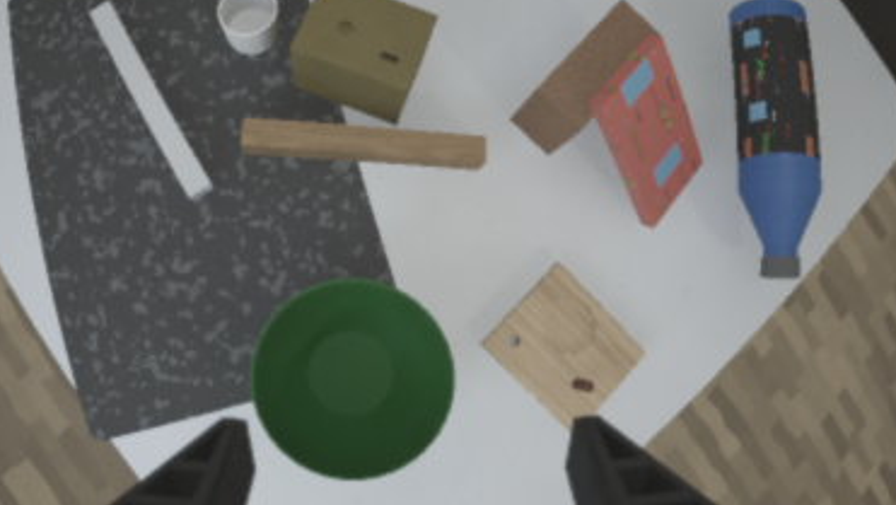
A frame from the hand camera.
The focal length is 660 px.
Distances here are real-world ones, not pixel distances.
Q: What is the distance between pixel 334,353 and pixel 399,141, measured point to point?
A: 13.5 cm
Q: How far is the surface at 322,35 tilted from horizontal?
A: 0°
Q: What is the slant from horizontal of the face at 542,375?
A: 1°
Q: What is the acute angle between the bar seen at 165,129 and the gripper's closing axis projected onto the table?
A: 57°
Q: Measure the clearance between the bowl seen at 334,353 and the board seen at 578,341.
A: 3.9 cm
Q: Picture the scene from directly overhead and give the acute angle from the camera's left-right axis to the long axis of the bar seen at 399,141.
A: 2°
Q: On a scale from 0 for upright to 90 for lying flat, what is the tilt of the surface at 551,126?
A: 0°
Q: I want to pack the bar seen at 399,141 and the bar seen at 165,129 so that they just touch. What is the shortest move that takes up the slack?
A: 2.8 cm
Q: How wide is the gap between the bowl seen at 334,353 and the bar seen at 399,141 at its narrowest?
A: 8.1 cm
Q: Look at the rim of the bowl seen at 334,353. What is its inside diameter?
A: 10.7 cm
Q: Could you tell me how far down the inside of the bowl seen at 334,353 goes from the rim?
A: 5.0 cm
